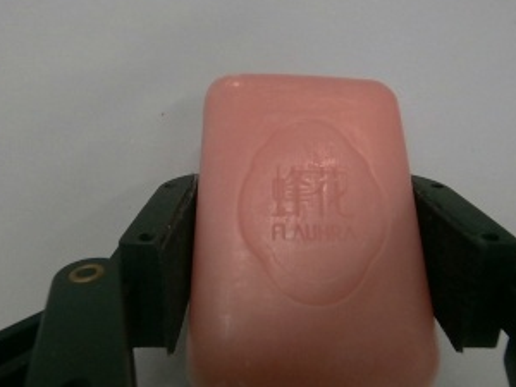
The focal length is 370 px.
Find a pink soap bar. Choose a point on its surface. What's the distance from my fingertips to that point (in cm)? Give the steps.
Where the fingertips would meet: pixel (291, 205), depth: about 11.4 cm
Pink soap bar: pixel (312, 308), depth: about 6.8 cm
Forward = object depth - fingertip depth = 6.8 - 11.4 = -4.6 cm
Right of the fingertips: about 0.0 cm
Down from the fingertips: about 1.6 cm
Distance = sqrt(forward^2 + right^2 + down^2) = sqrt((-4.6)^2 + 0.0^2 + 1.6^2) = 4.9 cm
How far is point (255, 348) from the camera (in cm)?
6.6
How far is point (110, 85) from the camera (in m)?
0.13
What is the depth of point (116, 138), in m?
0.12
